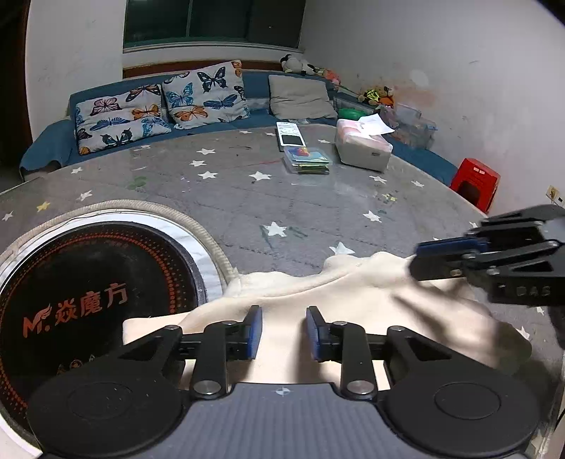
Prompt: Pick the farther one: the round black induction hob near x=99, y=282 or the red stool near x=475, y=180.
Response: The red stool sits farther back.

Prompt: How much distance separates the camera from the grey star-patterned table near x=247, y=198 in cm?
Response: The grey star-patterned table near x=247, y=198 sits about 30 centimetres away.

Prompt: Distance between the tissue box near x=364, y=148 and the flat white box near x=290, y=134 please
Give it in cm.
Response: Close to 15 centimetres.

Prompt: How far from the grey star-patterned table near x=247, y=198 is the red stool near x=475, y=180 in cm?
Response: Roughly 172 centimetres.

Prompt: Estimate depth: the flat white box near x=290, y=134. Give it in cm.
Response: It's about 48 centimetres away.

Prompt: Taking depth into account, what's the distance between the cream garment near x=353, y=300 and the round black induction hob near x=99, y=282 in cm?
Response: I get 21 centimetres.

